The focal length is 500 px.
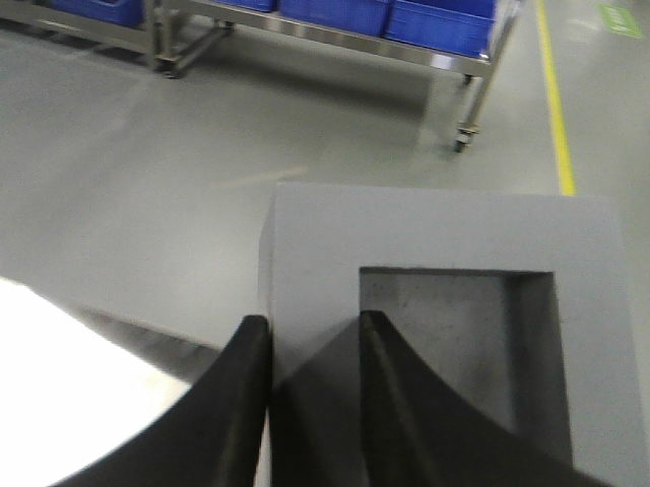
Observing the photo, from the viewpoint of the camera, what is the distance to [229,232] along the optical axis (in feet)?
5.449

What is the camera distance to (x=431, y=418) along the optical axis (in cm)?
7.7

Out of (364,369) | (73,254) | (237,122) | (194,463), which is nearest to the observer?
(194,463)

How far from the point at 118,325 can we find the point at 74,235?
1244 millimetres

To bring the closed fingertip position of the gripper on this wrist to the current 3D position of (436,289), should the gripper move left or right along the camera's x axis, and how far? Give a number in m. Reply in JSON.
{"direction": "right", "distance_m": 0.034}

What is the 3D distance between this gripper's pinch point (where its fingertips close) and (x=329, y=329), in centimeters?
0.6

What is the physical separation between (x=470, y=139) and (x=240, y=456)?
2284 mm

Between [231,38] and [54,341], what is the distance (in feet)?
8.894

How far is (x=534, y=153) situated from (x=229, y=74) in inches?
59.57

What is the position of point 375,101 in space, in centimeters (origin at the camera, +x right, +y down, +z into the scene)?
(30.8, -59.7, 250.1)

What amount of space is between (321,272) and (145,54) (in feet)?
8.924

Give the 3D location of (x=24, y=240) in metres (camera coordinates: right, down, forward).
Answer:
(-0.870, 0.058, 1.526)

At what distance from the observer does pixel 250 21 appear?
7.028 ft

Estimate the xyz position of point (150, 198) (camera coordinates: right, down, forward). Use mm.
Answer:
(-563, -81, 1743)

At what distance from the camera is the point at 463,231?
129mm

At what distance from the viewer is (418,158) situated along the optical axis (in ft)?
7.055

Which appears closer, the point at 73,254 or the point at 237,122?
the point at 73,254

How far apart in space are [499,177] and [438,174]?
0.263 metres

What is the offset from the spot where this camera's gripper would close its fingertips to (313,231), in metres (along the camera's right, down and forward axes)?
(0.000, -0.028, 0.004)

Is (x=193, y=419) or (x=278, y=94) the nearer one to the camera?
(x=193, y=419)

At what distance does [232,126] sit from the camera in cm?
217.3

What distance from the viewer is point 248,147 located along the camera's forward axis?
206.3 cm

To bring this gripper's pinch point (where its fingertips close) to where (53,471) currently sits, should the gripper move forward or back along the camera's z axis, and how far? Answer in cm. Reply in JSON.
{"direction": "forward", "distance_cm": 23.3}

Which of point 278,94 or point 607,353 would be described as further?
point 278,94

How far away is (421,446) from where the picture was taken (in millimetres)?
72

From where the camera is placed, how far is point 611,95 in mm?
2868

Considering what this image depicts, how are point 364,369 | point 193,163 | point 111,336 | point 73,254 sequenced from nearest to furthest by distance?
1. point 364,369
2. point 111,336
3. point 73,254
4. point 193,163
